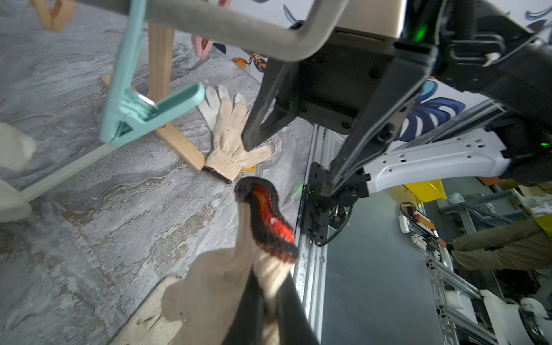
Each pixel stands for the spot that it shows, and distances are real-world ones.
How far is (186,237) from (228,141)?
0.189 m

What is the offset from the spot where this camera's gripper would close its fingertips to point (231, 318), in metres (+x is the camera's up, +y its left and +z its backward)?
(-0.021, 0.020, 0.000)

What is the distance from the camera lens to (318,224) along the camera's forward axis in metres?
0.439

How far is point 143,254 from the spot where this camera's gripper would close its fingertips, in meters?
0.258

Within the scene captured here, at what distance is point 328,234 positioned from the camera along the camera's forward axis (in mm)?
456

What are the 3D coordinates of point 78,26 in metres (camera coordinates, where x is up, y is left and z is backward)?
(0.237, 0.359, -0.357)

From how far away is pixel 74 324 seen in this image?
21.2 cm

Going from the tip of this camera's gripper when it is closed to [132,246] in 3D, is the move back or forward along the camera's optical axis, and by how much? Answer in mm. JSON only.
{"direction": "forward", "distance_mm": 170}

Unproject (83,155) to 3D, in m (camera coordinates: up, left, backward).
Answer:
(0.009, 0.271, -0.277)

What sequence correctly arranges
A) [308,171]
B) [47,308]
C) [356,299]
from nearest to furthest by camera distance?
[47,308] → [356,299] → [308,171]

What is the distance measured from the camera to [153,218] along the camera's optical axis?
0.292m

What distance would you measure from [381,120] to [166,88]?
0.937 ft

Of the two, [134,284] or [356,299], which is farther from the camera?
[356,299]

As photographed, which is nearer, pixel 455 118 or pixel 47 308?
pixel 47 308

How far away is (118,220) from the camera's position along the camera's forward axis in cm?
26.9

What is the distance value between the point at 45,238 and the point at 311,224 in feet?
1.364

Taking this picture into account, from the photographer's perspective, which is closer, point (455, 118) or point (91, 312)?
point (91, 312)

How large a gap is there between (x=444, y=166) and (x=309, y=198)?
10.41 inches

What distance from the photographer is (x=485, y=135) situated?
1.098 ft

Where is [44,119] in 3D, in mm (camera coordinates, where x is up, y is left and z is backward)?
(57, 322, -273)

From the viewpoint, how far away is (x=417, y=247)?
633 mm

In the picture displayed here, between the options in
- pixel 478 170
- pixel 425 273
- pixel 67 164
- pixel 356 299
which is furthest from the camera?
pixel 425 273

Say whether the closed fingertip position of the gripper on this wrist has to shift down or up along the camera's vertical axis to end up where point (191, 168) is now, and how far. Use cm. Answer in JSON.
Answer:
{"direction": "up", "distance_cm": 4.2}

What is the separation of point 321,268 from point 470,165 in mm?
321

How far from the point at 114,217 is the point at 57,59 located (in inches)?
10.55

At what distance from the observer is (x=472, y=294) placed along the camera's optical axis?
2.087ft

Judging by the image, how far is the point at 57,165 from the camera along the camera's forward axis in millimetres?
257
